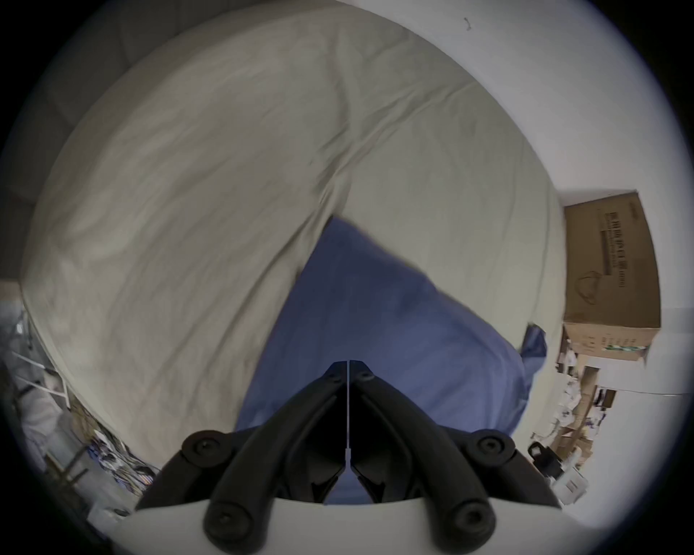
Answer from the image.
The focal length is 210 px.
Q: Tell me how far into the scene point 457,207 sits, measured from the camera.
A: ~25.7 cm
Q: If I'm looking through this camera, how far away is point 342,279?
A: ~20.5 cm
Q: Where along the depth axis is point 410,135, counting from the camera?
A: ~24.5 cm
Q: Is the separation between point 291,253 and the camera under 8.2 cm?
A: nope
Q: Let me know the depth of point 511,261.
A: ~29.4 cm
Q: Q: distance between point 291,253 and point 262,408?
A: ~16.6 cm
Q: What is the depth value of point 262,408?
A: ~17.7 cm
